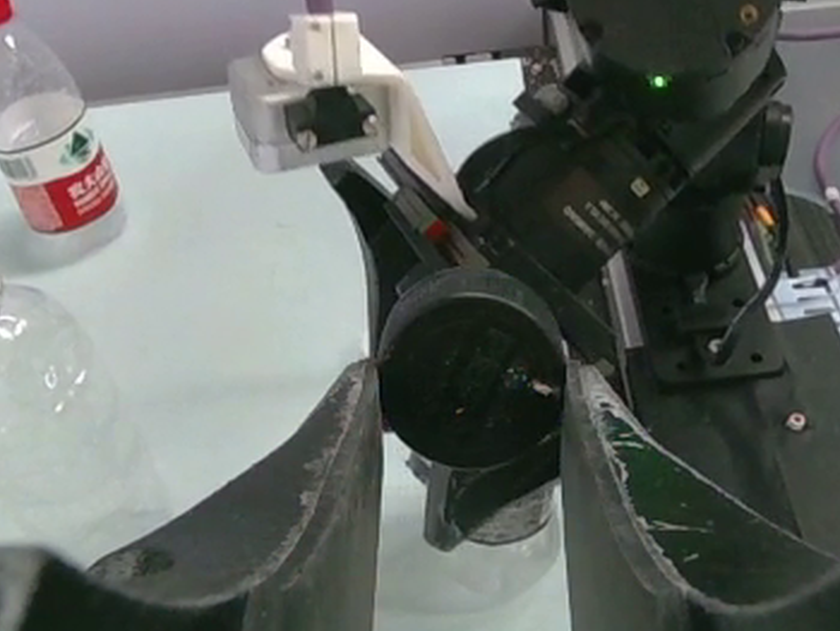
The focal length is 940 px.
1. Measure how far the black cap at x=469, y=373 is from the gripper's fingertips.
0.010 m
